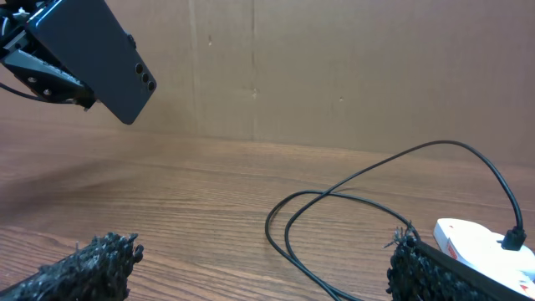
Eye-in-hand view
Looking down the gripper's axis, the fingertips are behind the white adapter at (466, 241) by 15.1 centimetres.
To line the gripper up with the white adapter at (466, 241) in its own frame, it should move 21.6 centimetres to the right and 13.8 centimetres down.
